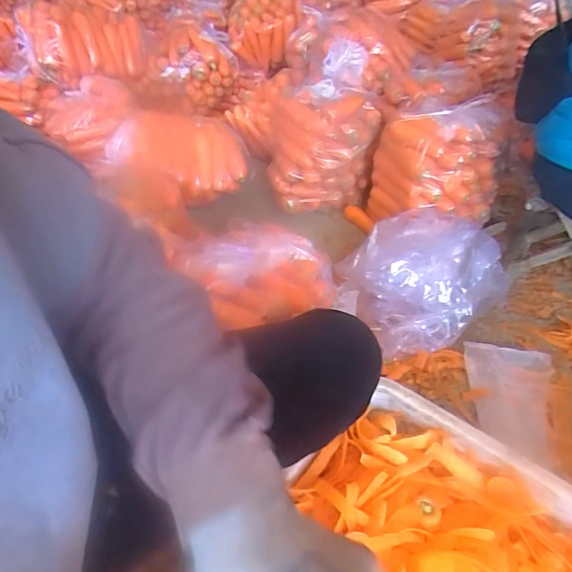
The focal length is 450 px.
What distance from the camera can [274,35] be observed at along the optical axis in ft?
4.160

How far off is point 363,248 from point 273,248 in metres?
0.267

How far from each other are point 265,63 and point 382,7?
380 millimetres

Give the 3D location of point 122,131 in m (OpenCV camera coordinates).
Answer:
(-0.437, -0.414, 1.203)

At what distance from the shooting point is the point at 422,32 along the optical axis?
1.154 metres

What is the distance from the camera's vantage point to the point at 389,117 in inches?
42.76

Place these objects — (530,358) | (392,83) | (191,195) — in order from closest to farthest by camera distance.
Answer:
(530,358) → (392,83) → (191,195)

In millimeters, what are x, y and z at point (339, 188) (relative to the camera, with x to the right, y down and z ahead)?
(139, -252, 1167)

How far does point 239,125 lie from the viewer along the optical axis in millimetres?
1331

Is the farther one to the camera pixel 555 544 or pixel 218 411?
pixel 555 544

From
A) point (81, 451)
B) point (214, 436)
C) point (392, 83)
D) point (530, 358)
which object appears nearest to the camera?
point (81, 451)

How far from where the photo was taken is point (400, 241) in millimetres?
936

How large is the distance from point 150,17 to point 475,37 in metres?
1.040

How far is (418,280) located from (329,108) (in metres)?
0.456

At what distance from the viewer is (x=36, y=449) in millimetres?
189

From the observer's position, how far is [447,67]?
1.089m

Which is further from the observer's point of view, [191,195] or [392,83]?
[191,195]

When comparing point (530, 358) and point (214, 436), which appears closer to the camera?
point (214, 436)

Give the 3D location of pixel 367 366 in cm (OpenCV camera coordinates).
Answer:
(8.7, 8.7, 48.3)

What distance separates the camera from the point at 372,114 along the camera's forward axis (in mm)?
1050

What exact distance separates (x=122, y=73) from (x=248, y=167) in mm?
506

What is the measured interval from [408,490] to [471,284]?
48.4 cm

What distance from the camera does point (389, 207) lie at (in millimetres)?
1085
